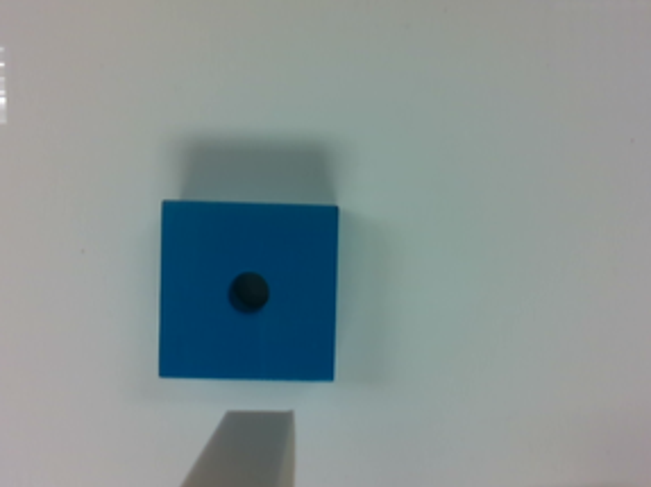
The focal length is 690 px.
Relative to the camera, the surface at [221, 392] sits at a depth of 303 millimetres.
The photo places the surface at [500, 454] at a depth of 304 millimetres.
Seen from the camera, the surface at [148, 236] lies at a depth of 299 millimetres.
The distance between the lens and the surface at [389, 472] is 304 millimetres.
The surface at [153, 445] sits 304 millimetres from the camera.
Measured from the camera, the surface at [434, 87] is 295 millimetres away.
The distance from the camera to the surface at [341, 105] is 296 millimetres.
